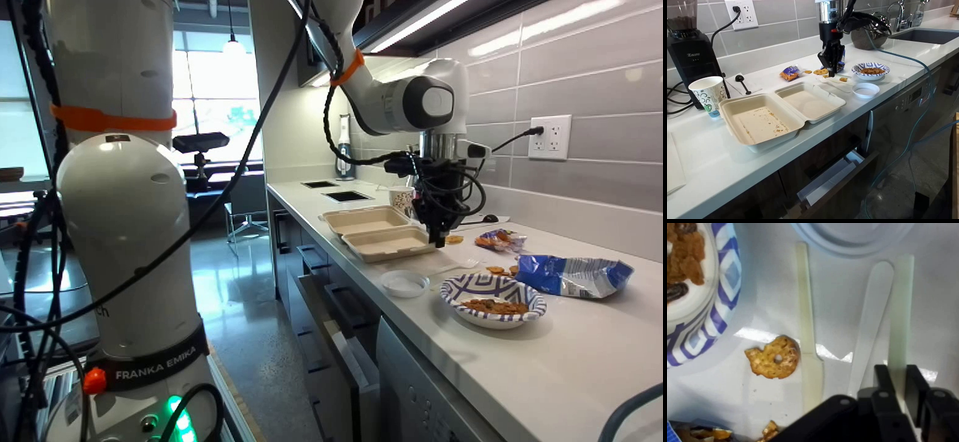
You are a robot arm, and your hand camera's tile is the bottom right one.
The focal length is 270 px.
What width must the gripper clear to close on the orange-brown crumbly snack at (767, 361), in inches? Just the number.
1.2
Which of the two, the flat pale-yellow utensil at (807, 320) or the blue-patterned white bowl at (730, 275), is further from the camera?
flat pale-yellow utensil
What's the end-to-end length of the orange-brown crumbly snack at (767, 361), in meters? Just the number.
0.042
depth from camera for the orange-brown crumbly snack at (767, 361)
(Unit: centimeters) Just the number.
21.6
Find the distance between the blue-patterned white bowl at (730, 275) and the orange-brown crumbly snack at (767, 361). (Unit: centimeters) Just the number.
7.4
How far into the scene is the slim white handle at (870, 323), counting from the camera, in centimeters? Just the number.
21.0
